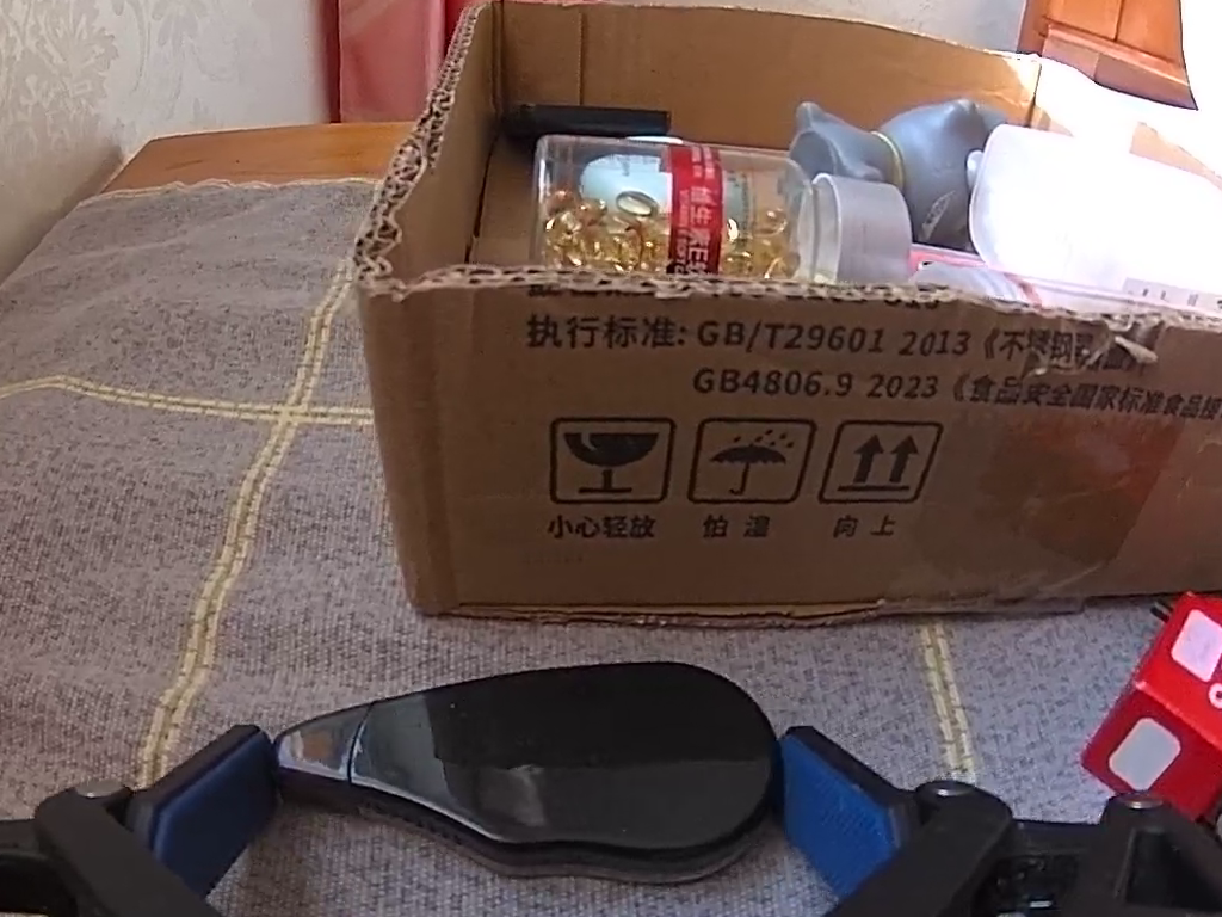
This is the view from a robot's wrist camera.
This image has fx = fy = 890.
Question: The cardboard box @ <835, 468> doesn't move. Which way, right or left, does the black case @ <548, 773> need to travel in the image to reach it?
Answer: right

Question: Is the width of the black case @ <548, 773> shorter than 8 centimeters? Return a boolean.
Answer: true

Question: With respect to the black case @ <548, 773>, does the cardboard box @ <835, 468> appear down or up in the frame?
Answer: up

